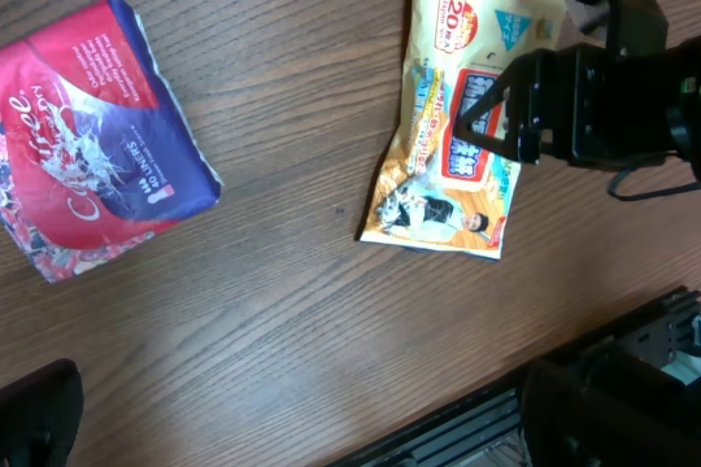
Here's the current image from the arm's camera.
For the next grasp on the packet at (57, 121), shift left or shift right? left
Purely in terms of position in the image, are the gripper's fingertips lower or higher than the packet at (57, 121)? lower
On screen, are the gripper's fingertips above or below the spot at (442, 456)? above
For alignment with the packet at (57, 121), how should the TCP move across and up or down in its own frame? 13.0 centimetres left, 2.7 centimetres up
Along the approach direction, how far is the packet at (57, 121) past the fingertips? 16.3 centimetres
